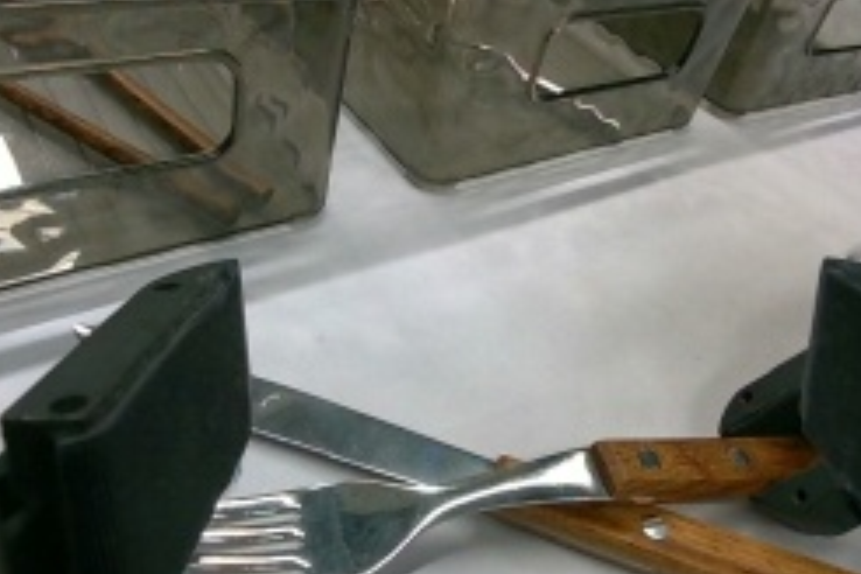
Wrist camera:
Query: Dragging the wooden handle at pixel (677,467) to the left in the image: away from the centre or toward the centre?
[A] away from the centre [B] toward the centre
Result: B
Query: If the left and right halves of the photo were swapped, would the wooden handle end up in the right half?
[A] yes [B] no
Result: B
